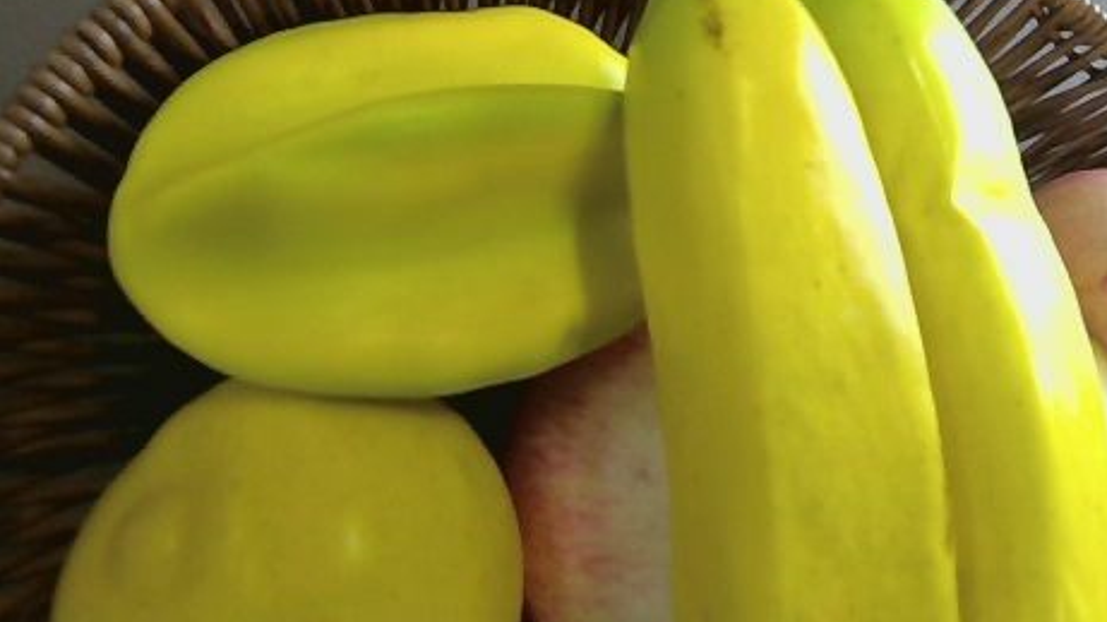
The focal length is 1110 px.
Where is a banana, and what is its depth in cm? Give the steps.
Position in the image: (812, 558)
Endpoints: (658, 372), (921, 354)
Size in pixels = sqrt((921 - 658)^2 + (372 - 354)^2) = 264 px
True size: about 3.6 cm
Distance from the camera = focal length * true size / size in pixels = 1110 * 3.6 / 264 = 15.1 cm
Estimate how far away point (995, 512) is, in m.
0.157
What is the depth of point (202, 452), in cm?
17.1
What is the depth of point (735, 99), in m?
0.155
